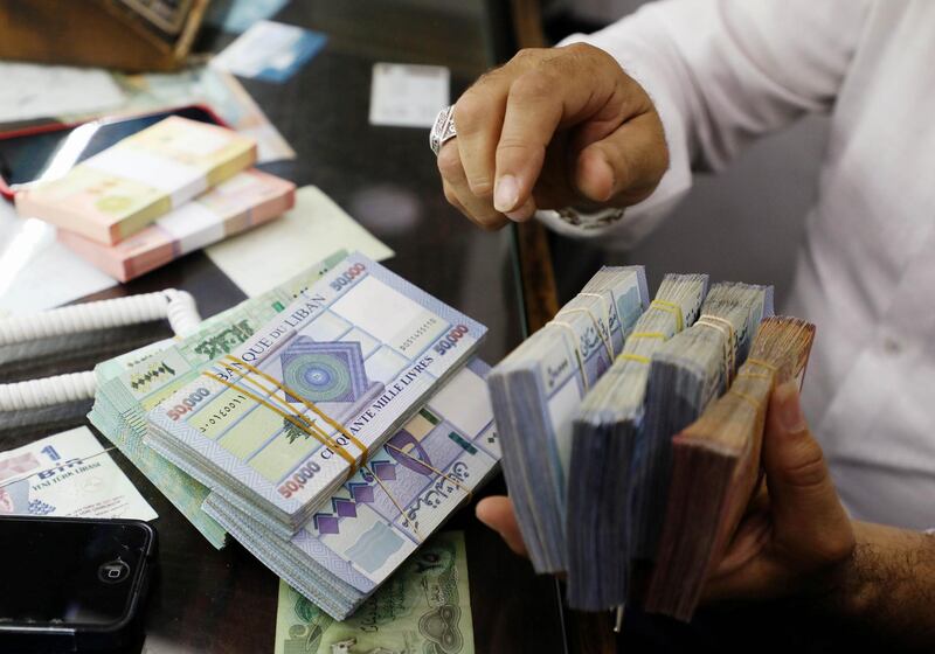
the paper on desk located at x=209, y=95 camera depth - 92.6 centimetres
the banknote bundle on desk located at x=313, y=425 real width - 18.8 centimetres
approx. length of the green banknote located at x=170, y=375 - 14.4 centimetres
depth of the white paper located at x=293, y=244 - 79.5 centimetres
